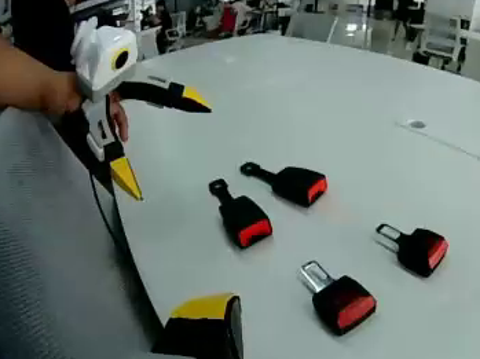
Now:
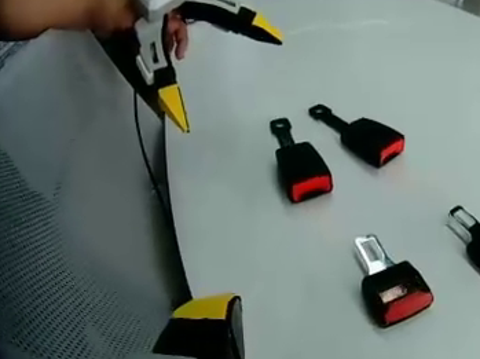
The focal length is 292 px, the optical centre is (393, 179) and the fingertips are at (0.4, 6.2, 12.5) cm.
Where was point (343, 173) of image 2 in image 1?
[278, 217]
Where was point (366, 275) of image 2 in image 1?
[314, 294]
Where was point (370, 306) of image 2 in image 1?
[324, 318]
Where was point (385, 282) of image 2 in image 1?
[332, 296]
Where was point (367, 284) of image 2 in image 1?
[317, 301]
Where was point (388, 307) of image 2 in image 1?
[339, 316]
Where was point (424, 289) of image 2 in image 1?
[367, 296]
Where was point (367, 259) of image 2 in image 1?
[312, 281]
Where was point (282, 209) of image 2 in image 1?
[233, 255]
